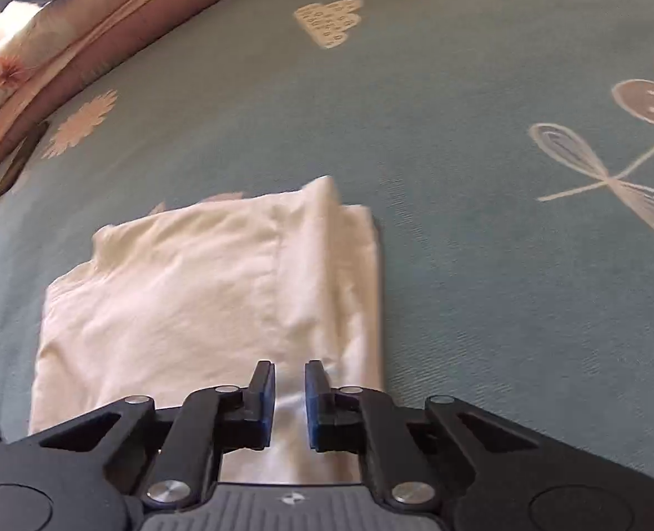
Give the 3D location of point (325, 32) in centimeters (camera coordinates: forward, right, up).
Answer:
(35.7, 0.3, 22.7)

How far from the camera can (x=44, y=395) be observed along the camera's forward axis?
7.49 inches

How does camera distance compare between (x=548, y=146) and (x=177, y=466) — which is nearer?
(x=177, y=466)

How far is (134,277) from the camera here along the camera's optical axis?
22.9cm

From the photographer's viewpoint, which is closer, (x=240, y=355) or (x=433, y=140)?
(x=240, y=355)

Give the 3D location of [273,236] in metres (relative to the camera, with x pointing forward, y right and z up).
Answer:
(0.205, -0.027, 0.014)

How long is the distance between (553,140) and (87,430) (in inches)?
9.72

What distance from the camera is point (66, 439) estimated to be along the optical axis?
0.064 meters

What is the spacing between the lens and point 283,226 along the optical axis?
20.6 centimetres

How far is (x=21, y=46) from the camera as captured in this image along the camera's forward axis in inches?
20.40

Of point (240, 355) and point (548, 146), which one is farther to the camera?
point (548, 146)

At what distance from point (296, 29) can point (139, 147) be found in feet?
0.676

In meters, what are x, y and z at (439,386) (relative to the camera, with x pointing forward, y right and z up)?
(0.159, 0.046, -0.049)

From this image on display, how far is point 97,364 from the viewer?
0.620ft

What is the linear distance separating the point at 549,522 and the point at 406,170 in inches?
8.00

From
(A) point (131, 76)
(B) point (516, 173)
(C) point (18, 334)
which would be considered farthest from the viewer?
(A) point (131, 76)

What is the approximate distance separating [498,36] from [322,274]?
245 millimetres

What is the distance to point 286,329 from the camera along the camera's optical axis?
167mm

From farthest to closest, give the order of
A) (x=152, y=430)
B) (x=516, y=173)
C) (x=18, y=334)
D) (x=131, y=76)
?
(x=131, y=76) > (x=18, y=334) > (x=516, y=173) > (x=152, y=430)

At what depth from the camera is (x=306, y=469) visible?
121 mm

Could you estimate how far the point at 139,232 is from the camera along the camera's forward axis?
0.260m

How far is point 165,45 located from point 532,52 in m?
0.547

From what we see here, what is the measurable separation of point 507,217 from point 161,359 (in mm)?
181
